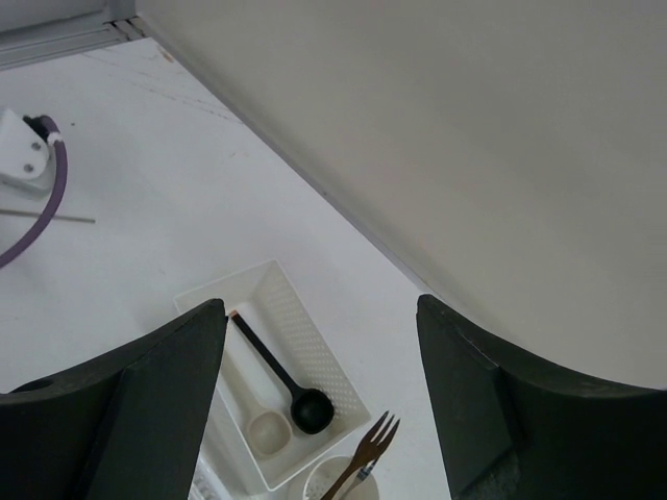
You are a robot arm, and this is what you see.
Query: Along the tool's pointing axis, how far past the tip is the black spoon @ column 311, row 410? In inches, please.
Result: approx. 3.0 in
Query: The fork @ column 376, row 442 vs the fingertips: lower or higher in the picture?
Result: lower
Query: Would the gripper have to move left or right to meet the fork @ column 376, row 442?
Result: right
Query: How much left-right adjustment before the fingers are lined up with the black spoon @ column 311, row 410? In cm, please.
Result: 2.2 cm left
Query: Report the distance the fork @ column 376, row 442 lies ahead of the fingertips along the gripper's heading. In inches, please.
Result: approx. 1.1 in
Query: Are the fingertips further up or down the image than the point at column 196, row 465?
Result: up
